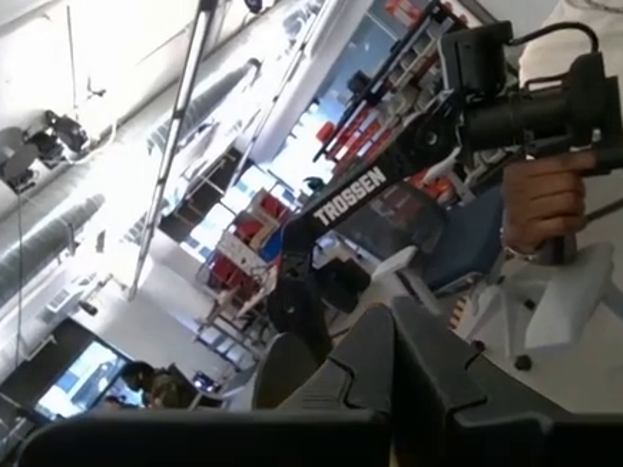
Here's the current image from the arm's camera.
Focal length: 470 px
Which of the point at (577, 384) and the point at (221, 63) is the camera farther from? My answer is the point at (221, 63).
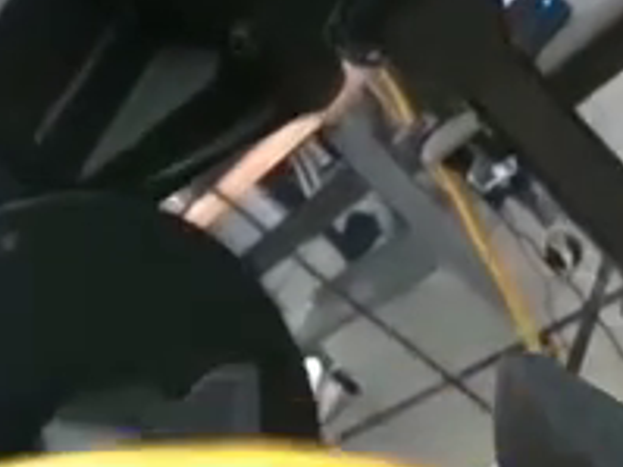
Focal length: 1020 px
Which of the point at (245, 383) and the point at (151, 336) is the camera farther from? My answer is the point at (151, 336).
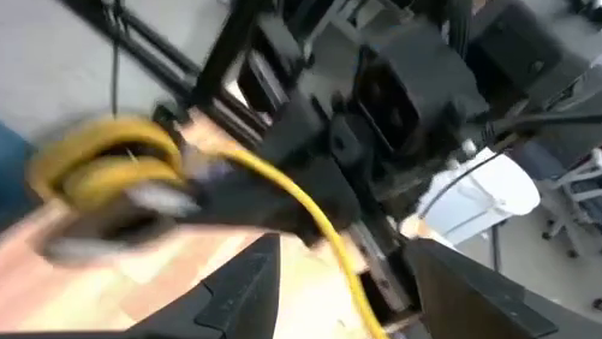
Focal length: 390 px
Which of the point at (245, 316) and the point at (89, 172) is the camera farther from? My answer is the point at (89, 172).
